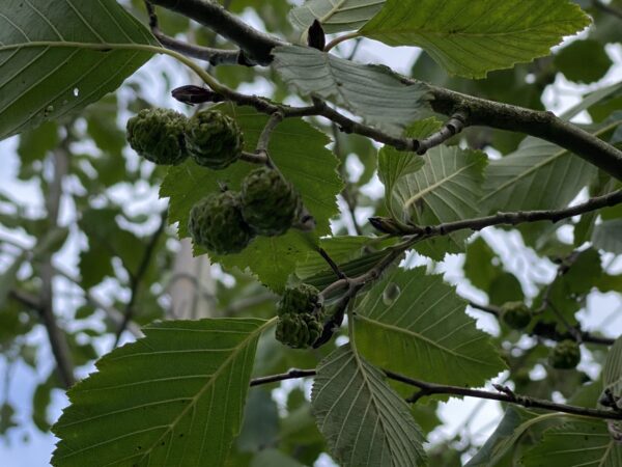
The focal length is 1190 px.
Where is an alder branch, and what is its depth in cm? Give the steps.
Pixel: (293, 112)
Opposite edges: (173, 89), (418, 141)
Span in the image = sqrt((418 - 173)**2 + (141 - 89)**2) = 250 px
Physical span ~ 6.2 cm
Distance = focal length * physical span / span in the image = 1190 * 6.2 / 250 = 29.5 cm
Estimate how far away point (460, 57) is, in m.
0.33
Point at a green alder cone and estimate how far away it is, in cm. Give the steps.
Pixel: (269, 201)
Opposite edges: (257, 169), (281, 234)
Span in the image = sqrt((281 - 257)**2 + (234 - 169)**2) = 69 px
Physical span ~ 1.6 cm
Distance = focal length * physical span / span in the image = 1190 * 1.6 / 69 = 27.6 cm
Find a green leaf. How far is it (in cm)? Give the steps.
Pixel: (292, 164)
Opposite edges: (172, 222), (336, 166)
Span in the image = sqrt((336 - 172)**2 + (222 - 166)**2) = 173 px
Physical span ~ 5.0 cm
Distance = focal length * physical span / span in the image = 1190 * 5.0 / 173 = 34.4 cm
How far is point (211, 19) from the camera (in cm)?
30.4
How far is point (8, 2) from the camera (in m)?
0.32
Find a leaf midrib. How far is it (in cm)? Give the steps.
Pixel: (194, 397)
Opposite edges: (57, 458), (275, 319)
Span in the image = sqrt((275 - 57)**2 + (458 - 319)**2) = 259 px
Physical span ~ 7.5 cm
Distance = focal length * physical span / span in the image = 1190 * 7.5 / 259 = 34.5 cm
